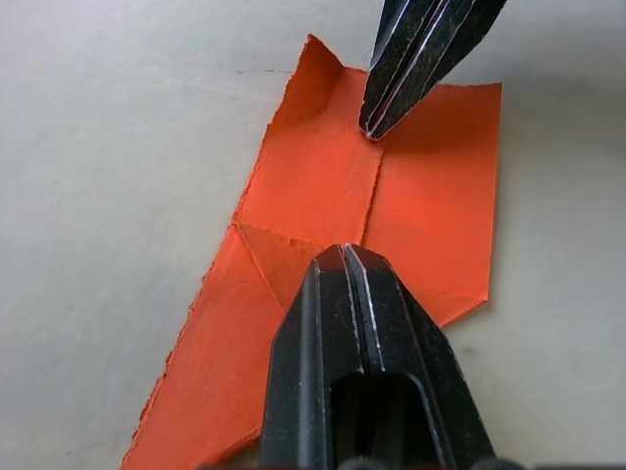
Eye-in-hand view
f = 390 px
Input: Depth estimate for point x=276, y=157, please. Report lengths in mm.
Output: The depth is 124 mm.
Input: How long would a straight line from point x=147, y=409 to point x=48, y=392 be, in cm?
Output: They're about 2.5 cm apart.
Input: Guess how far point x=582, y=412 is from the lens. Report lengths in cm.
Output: 9.0 cm, roughly.
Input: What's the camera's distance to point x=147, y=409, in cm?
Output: Around 8.5 cm.
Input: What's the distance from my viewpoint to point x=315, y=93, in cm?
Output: It's about 13.7 cm away.
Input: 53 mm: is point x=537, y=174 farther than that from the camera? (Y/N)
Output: Y
